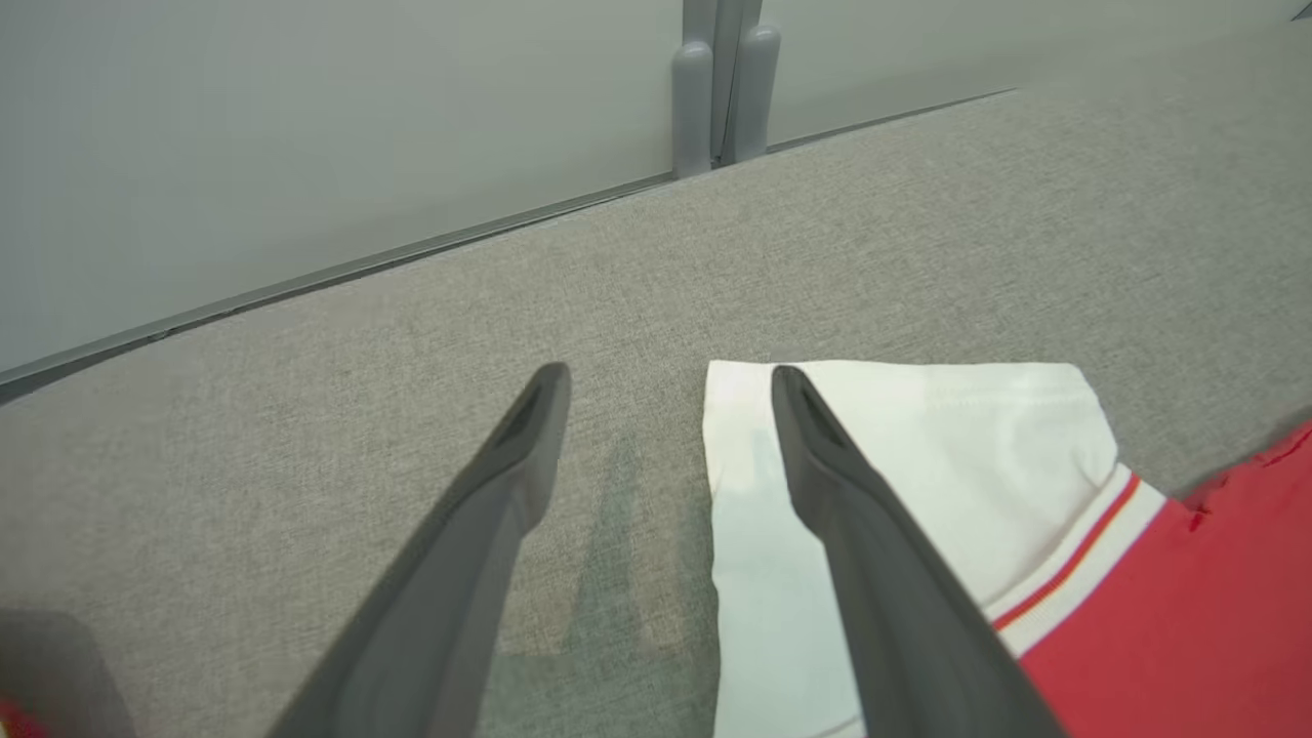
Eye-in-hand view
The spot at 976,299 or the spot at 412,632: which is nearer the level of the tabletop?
It's the spot at 976,299.
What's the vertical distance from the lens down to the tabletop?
The camera is at 17.1 centimetres.
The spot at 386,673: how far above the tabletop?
It's 11.0 centimetres up.
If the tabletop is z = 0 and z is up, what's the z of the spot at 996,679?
Its height is 10.9 centimetres.
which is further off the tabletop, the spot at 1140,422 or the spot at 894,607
It's the spot at 894,607.
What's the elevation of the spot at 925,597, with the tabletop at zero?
It's 10.3 centimetres up.
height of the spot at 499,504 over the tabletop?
It's 9.6 centimetres up.
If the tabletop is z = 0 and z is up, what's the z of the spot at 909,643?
Its height is 10.5 centimetres.
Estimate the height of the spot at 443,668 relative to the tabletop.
It's 10.6 centimetres up.
